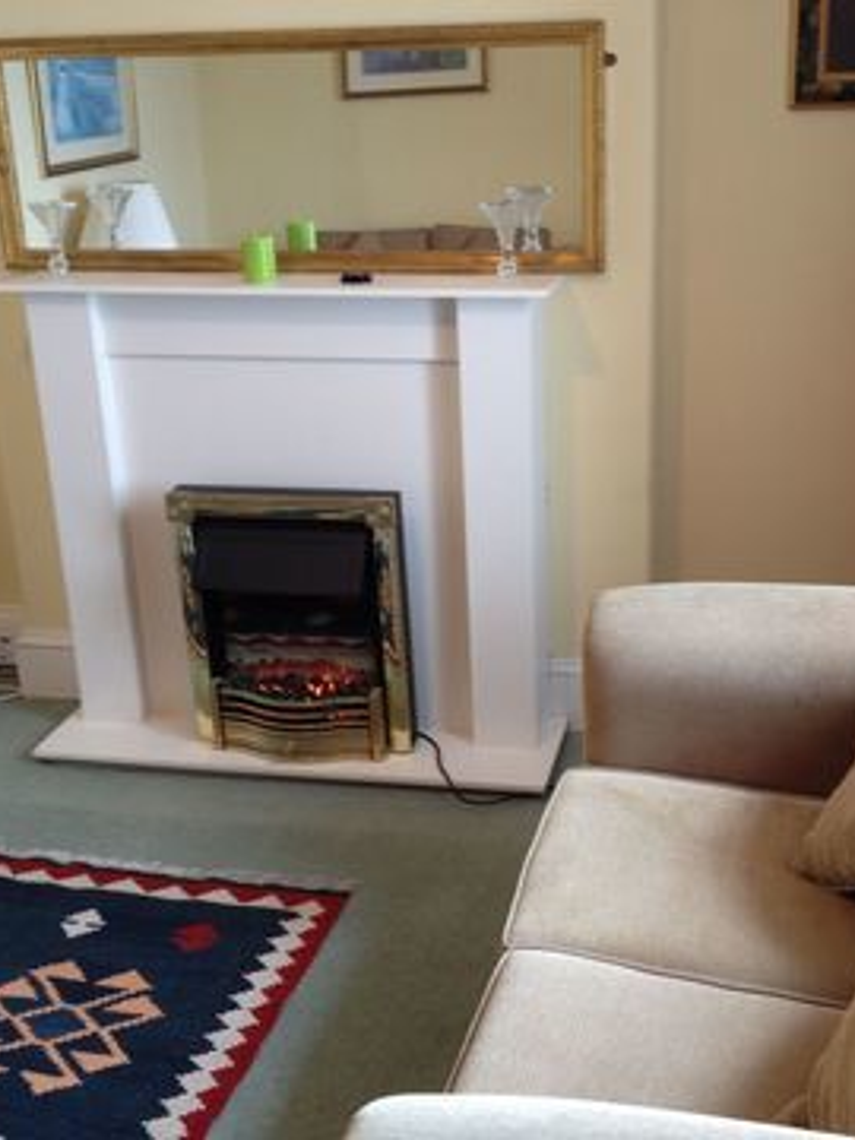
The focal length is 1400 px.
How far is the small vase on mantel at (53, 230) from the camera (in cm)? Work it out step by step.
Edge pixels: (53, 197), (53, 275)
True span ≈ 16.9 cm
Apparent span = 275 - 197 = 78 px
Distance = focal length × true span / apparent span = 1400 × 16.9 / 78 = 303.3 cm
